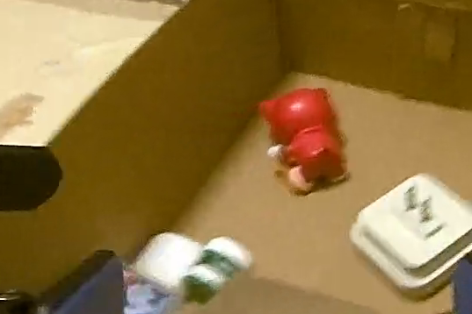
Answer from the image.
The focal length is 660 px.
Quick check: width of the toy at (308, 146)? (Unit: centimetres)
4.9 cm, roughly.
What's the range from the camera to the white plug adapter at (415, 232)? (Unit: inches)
I'd say 14.2 in.
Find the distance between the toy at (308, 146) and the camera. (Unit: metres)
Roughly 0.422 m from the viewpoint.
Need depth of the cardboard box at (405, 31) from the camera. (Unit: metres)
I'd estimate 0.455 m.
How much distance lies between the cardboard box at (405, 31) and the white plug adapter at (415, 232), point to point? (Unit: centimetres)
Somewhere around 15.6 cm.
